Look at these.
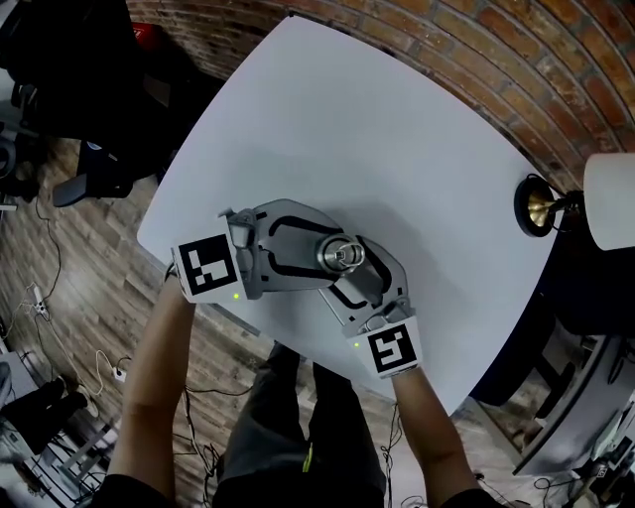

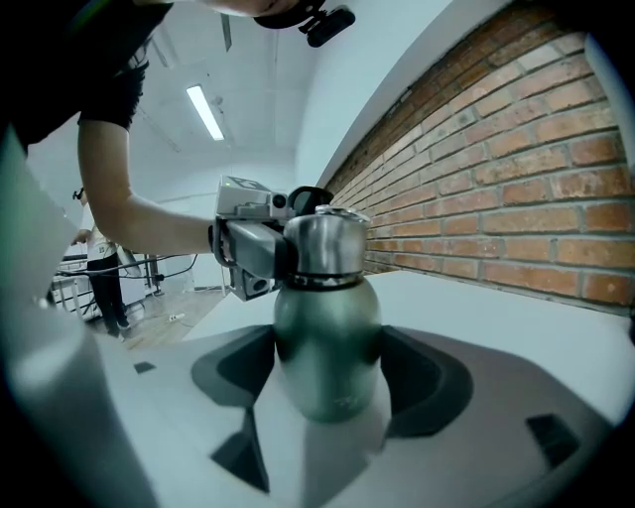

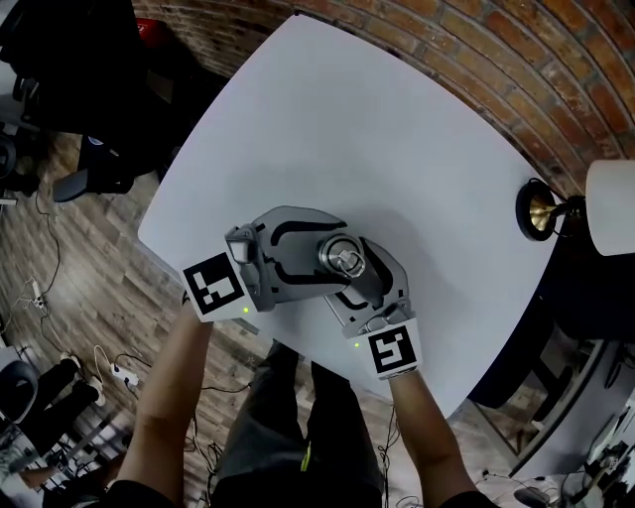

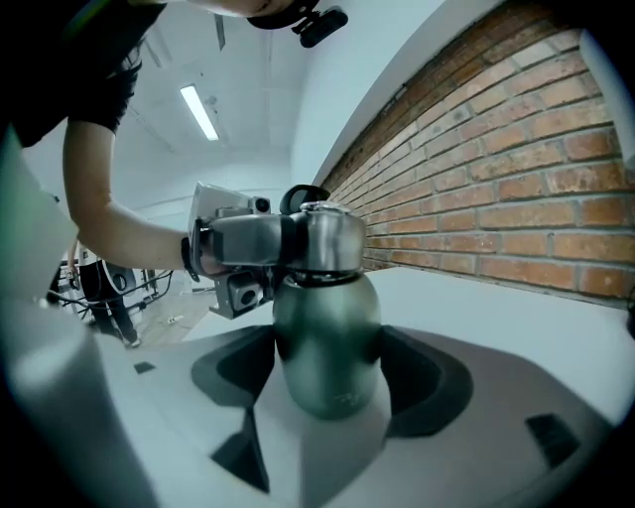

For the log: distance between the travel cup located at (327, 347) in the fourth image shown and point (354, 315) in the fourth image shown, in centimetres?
2.1 cm.
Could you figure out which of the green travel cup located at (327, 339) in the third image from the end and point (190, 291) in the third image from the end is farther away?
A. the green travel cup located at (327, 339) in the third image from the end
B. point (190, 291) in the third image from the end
B
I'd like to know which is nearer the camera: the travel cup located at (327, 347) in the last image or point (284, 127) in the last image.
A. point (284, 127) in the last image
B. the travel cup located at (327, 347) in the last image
B
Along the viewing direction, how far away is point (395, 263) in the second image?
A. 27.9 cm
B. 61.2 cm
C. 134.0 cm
B
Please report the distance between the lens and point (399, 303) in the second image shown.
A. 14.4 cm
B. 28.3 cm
B
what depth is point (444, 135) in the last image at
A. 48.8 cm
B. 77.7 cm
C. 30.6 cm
C
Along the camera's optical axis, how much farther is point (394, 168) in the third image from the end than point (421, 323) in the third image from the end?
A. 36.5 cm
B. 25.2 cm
A
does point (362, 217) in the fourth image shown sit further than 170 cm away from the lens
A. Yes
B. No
B
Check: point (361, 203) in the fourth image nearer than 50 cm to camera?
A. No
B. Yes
A
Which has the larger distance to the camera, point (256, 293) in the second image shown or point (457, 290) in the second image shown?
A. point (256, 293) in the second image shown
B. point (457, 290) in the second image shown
B
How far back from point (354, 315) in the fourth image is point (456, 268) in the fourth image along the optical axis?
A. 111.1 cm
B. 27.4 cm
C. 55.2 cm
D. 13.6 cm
B
